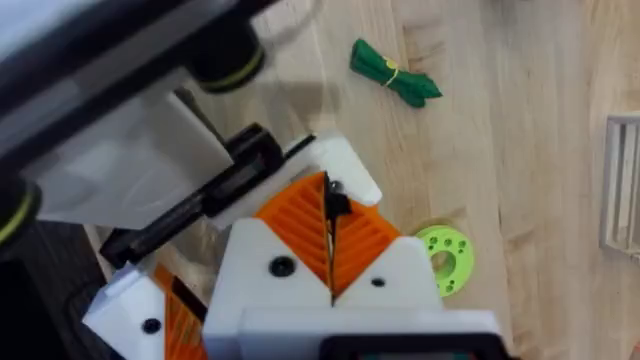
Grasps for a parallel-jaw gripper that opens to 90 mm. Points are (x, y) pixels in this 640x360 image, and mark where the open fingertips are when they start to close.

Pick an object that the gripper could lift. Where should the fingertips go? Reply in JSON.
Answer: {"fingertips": [[379, 95], [399, 58]]}

